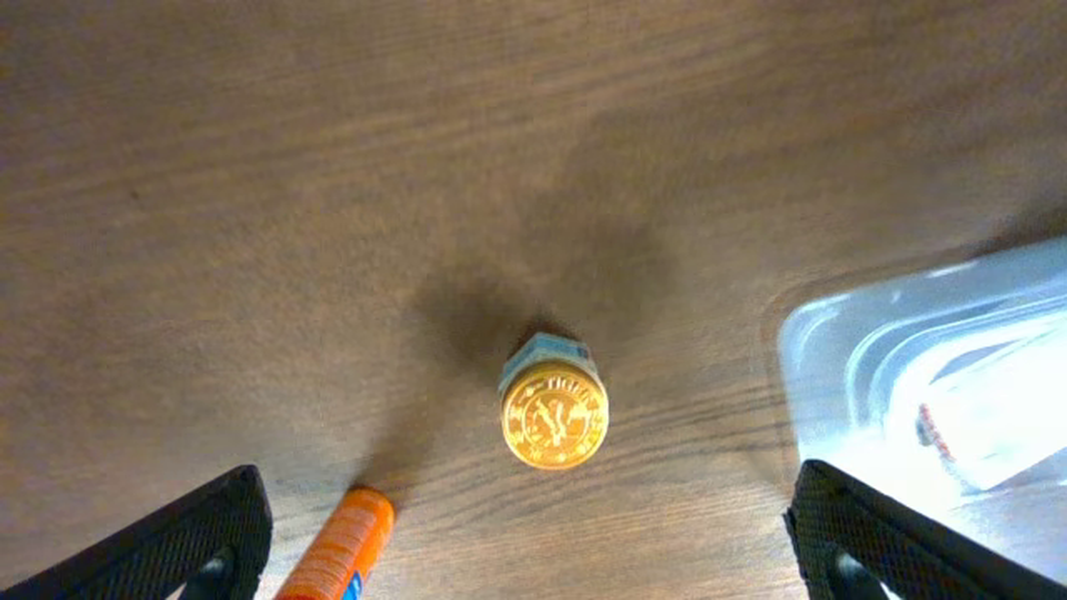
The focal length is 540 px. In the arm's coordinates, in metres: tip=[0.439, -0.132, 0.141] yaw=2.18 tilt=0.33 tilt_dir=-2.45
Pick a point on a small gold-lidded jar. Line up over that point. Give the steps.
Small gold-lidded jar: at (554, 407)
Where the gripper would land: (541, 355)
Offset right in the picture ≈ 0.005 m
Offset up in the picture ≈ -0.018 m
Picture right, in the arm's axes = (cos(yaw), sin(yaw)) = (cos(2.18), sin(2.18)) = (-0.572, 0.820)
Picture up, in the arm's axes = (-sin(yaw), cos(yaw)) = (-0.820, -0.572)
Move = offset right × picture right + offset up × picture up = 0.005 × (-0.572, 0.820) + (-0.018) × (-0.820, -0.572) = (0.012, 0.014) m
Target = tip + move = (0.439, -0.132) + (0.012, 0.014) = (0.451, -0.118) m
Distance to move = √(0.012² + 0.014²) = 0.018 m
Lined up to begin with (within 0.02 m)? 0.018 < 0.02, so yes
